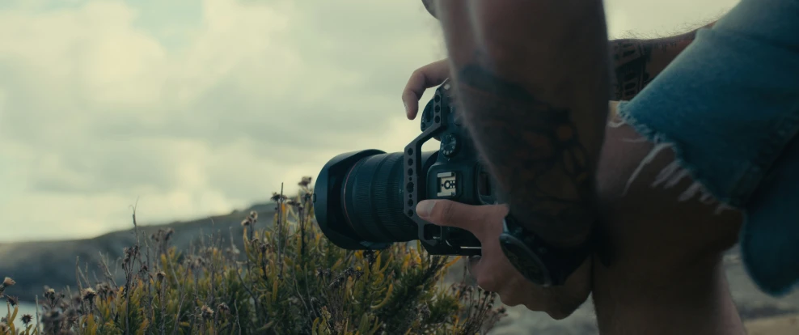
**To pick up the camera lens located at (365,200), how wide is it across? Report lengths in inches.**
4.0in

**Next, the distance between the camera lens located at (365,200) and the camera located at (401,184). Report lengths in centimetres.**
5.1cm

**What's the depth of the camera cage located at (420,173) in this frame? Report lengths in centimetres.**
91.7cm

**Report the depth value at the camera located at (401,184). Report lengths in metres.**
0.968m

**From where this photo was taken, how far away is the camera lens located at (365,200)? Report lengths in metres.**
1.003m

